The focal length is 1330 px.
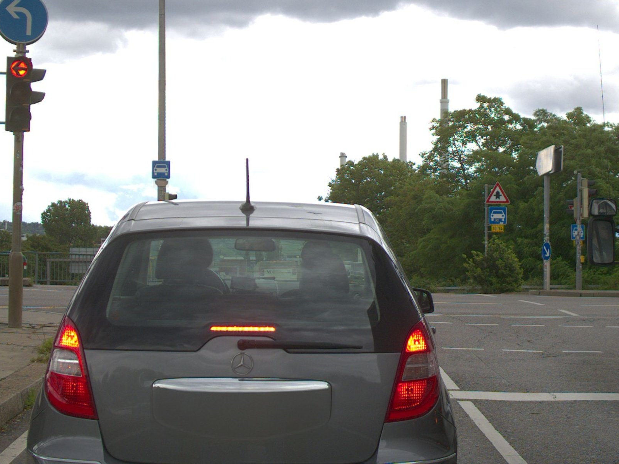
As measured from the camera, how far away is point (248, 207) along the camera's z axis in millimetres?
6173

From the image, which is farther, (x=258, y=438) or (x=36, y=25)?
(x=36, y=25)

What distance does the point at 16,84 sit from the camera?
17344mm

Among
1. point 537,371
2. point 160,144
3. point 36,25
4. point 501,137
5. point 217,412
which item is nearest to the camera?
point 217,412

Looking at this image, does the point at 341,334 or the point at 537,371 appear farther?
the point at 537,371

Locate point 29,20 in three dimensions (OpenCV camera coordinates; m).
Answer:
(-3.24, -2.43, 15.33)

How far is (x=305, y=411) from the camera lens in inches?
201

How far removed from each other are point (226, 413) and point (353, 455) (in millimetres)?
517

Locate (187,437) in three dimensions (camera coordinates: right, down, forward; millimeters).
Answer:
(-474, 793, 5159)

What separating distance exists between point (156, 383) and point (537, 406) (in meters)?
6.41

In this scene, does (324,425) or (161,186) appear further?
(161,186)

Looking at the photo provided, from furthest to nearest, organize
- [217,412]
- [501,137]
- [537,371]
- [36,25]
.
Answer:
1. [501,137]
2. [36,25]
3. [537,371]
4. [217,412]

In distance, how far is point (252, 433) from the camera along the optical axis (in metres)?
5.04

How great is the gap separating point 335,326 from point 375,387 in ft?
0.95

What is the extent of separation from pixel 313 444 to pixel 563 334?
1371 centimetres

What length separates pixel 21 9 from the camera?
1528cm

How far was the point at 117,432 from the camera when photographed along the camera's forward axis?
16.8 ft

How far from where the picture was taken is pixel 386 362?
16.9ft

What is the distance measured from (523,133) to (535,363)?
58.2 metres

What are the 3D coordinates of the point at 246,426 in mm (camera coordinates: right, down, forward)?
(-241, 742, 5084)

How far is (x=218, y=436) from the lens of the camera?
199 inches

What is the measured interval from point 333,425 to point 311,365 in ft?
0.90

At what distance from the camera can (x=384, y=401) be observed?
5102 mm
